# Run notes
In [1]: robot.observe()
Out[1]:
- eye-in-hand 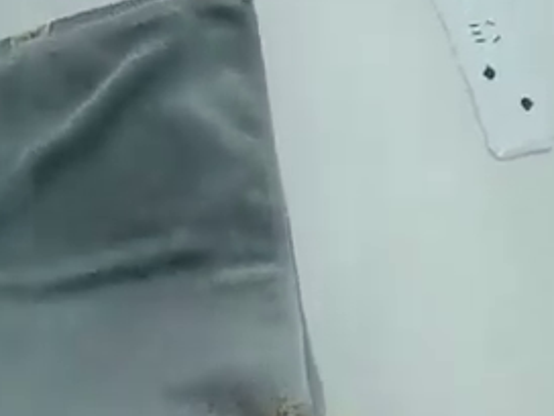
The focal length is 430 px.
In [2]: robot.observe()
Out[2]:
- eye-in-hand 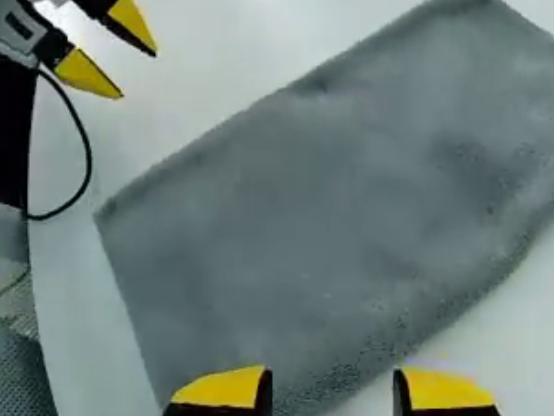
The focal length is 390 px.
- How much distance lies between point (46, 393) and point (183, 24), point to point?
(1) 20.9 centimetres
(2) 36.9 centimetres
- (2)
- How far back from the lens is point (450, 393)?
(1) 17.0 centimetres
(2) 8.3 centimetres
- (2)
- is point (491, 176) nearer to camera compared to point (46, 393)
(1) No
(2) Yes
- (2)
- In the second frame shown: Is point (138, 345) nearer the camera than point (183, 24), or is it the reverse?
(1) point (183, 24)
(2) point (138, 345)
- (2)
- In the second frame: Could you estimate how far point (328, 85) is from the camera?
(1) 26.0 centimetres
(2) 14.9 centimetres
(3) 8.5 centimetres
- (1)
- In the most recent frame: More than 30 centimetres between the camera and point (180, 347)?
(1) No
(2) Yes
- (1)
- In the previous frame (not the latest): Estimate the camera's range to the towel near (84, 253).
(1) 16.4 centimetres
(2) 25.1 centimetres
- (2)
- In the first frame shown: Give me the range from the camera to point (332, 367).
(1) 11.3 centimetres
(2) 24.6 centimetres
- (2)
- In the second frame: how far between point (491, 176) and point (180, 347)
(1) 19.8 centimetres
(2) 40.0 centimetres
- (1)
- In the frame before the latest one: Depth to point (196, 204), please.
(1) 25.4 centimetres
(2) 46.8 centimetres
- (1)
